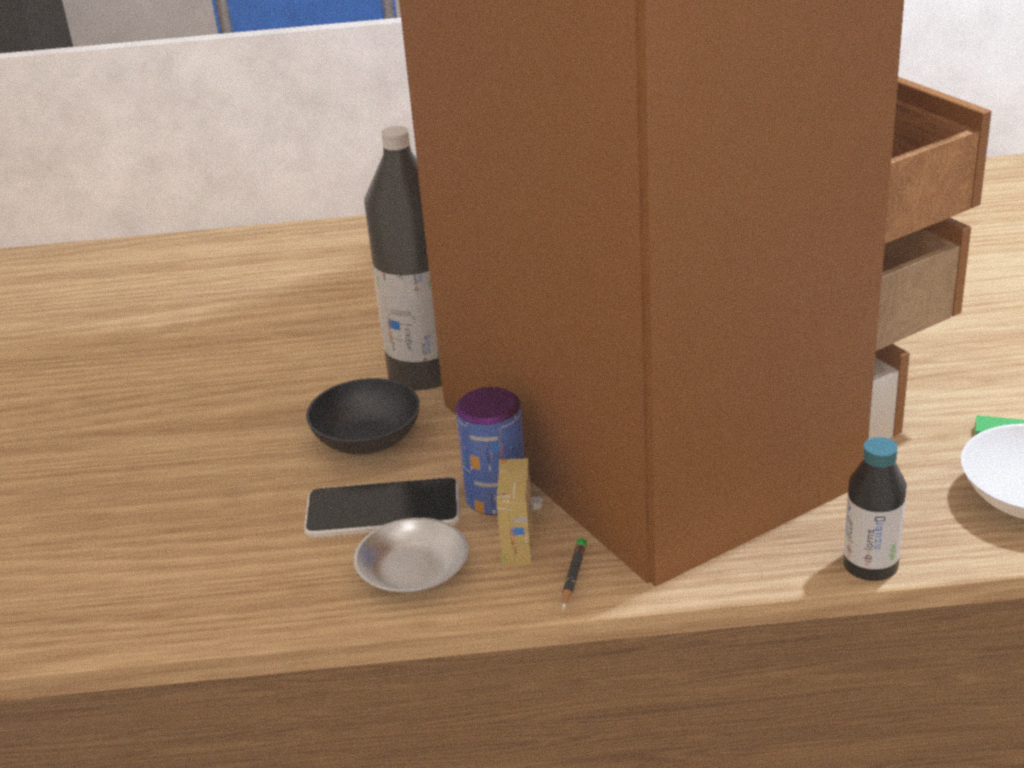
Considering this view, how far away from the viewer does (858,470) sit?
1311 mm

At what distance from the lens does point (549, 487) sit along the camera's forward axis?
4.868ft

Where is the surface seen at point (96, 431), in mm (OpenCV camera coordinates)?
(-486, 56, 1659)

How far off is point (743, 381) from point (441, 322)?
0.41 metres

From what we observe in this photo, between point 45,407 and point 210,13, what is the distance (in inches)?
111.83

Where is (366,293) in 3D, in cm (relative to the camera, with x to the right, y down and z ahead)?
(-19.5, -12.1, 189.9)

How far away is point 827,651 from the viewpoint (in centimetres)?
245.6

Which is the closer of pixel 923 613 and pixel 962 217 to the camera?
pixel 962 217

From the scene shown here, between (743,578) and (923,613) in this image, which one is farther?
(923,613)

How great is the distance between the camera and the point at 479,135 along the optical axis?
1349mm

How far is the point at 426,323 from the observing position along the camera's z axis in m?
1.64

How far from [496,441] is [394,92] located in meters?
0.77

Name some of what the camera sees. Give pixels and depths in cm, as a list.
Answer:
- phone (379,505): 148.8 cm
- bowl (411,555): 142.1 cm

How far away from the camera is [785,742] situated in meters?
2.29

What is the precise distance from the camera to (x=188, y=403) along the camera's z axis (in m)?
1.70

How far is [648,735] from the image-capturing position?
2322 mm

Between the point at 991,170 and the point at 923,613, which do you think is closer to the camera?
the point at 991,170

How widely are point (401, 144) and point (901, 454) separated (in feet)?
2.08
